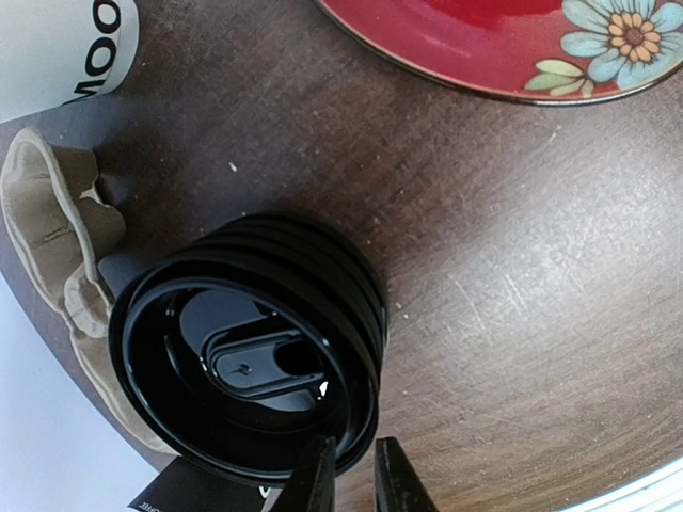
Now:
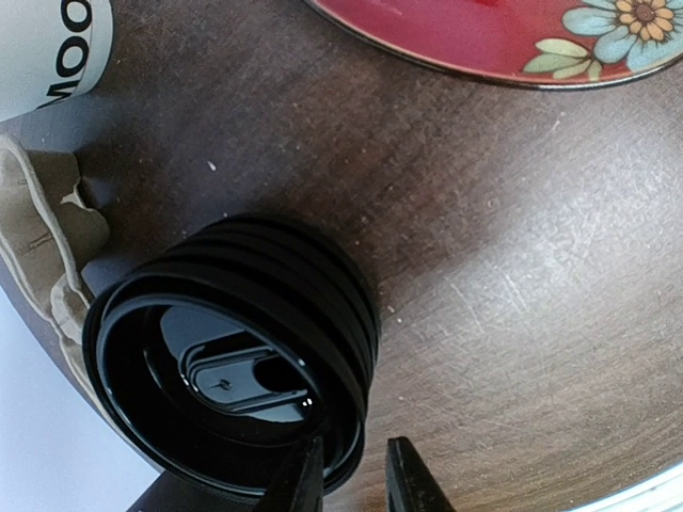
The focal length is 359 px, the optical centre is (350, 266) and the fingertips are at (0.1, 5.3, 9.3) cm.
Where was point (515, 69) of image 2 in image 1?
[517, 87]
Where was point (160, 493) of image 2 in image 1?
[173, 478]
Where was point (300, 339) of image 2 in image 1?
[327, 319]
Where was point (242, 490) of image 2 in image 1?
[255, 473]
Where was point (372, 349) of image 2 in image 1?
[383, 339]
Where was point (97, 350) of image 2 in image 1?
[124, 332]
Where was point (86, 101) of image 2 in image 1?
[109, 101]
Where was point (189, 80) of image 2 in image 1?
[214, 85]
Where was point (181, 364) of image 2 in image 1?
[202, 350]
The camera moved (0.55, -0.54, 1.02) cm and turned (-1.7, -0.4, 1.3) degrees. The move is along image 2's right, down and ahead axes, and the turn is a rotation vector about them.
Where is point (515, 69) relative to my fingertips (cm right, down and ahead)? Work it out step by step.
Match in image 1: (517, 87)
Lens distortion: too large to triangulate
Depth ≈ 7.7 cm
Right of the camera ≈ 4.3 cm
Down from the camera ≈ -5.1 cm
Offset = (right, down, depth) - fingertips = (4.3, -5.1, 7.7) - (0.1, 5.3, 9.3) = (4.2, -10.4, -1.6) cm
Between the fingers? no
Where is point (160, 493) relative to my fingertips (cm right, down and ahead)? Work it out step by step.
Match in image 1: (173, 478)
Lens distortion: too large to triangulate
Depth ≈ 16.3 cm
Right of the camera ≈ -11.2 cm
Down from the camera ≈ 13.4 cm
Offset = (right, down, depth) - fingertips = (-11.2, 13.4, 16.3) - (0.1, 5.3, 9.3) = (-11.3, 8.1, 7.0) cm
Between the fingers? no
